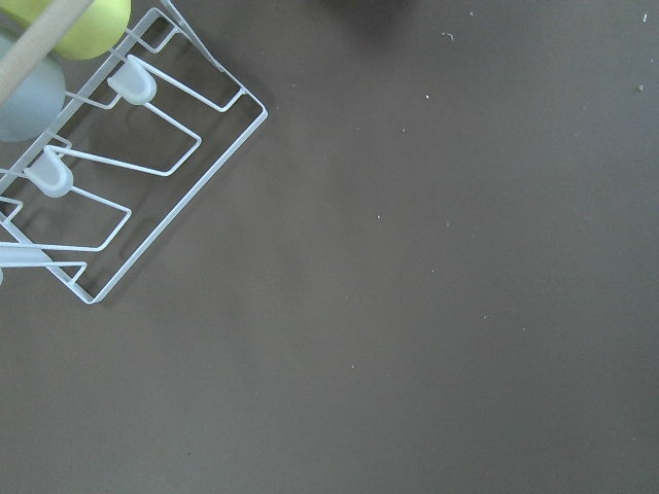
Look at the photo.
From pixel (159, 85), how far is pixel (338, 282)? Give it in cm. Leave out the unit.

23.2

In terms of distance to the camera, which is greater: pixel (45, 106) or pixel (528, 329)?

pixel (528, 329)

Estimate the distance from the camera to pixel (338, 282). Give it in cm. Leave out the unit.

41.7

From the camera, how far is pixel (60, 45)? Give it in cm. Leave out the unit.

31.6

the depth at pixel (159, 85)? Give it in cm. Leave out the unit.

41.7

Straight-line distance, pixel (16, 169) to pixel (612, 214)? Give it in cm. Leave out the unit.

51.8

How far is pixel (45, 106) from pixel (60, 45)? Give it in cm. Leave out the unit.

4.2

